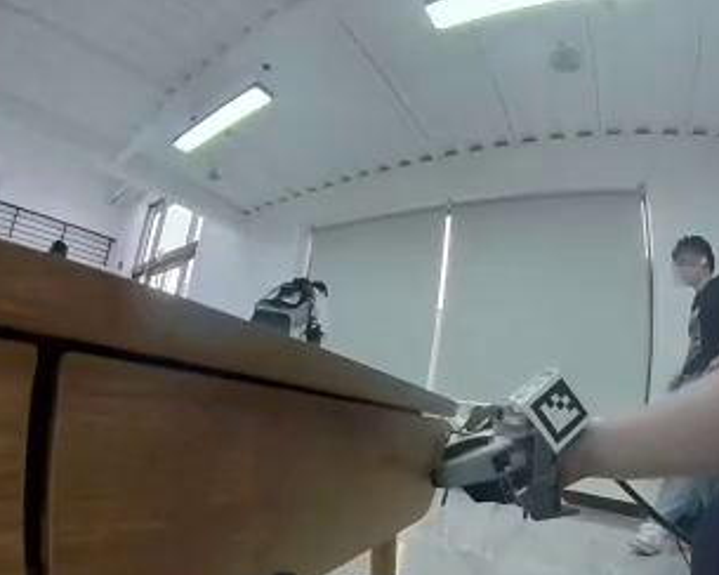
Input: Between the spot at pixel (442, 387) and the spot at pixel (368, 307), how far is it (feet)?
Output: Straight line: 4.0 ft.
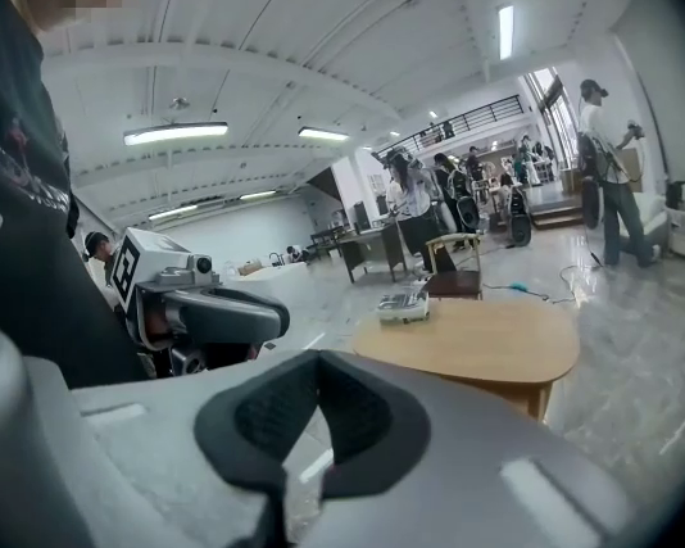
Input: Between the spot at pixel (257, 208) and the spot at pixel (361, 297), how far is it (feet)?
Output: Straight line: 13.0 ft.
